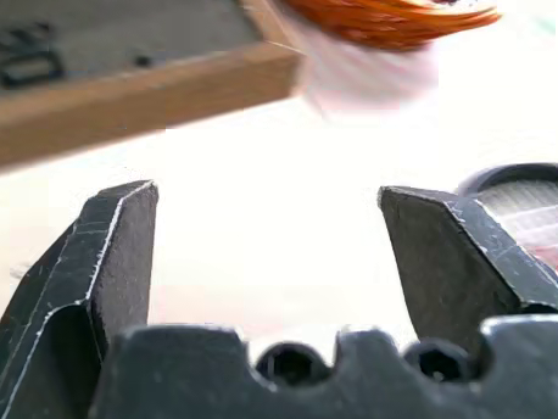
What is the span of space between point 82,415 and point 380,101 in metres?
0.349

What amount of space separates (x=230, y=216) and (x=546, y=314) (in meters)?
0.212

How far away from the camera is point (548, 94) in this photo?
451mm

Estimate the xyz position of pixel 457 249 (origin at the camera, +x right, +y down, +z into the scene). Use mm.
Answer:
(27, 6, 77)

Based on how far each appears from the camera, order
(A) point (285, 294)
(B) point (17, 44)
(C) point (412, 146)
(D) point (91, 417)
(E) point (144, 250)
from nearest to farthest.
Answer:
(D) point (91, 417) < (E) point (144, 250) < (B) point (17, 44) < (A) point (285, 294) < (C) point (412, 146)

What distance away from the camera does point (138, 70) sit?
5.69 inches

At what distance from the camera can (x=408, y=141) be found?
351 millimetres

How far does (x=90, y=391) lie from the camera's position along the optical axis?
64 mm

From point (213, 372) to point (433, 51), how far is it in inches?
17.98

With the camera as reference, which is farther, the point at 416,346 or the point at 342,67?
the point at 342,67

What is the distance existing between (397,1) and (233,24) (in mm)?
219

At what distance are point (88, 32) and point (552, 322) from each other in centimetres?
14.9

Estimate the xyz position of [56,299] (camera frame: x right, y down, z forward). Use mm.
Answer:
(-29, 12, 60)

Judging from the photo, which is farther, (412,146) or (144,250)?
(412,146)

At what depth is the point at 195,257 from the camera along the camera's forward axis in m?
0.244

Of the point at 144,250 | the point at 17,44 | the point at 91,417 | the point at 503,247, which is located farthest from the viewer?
the point at 17,44

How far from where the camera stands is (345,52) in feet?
1.333

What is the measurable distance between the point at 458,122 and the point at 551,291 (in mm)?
342

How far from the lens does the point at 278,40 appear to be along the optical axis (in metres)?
0.162

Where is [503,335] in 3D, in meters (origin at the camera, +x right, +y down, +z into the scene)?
(0.026, 0.015, 0.060)

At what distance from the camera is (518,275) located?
0.068 meters

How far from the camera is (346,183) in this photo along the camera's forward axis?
0.315m

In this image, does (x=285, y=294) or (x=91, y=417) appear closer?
(x=91, y=417)
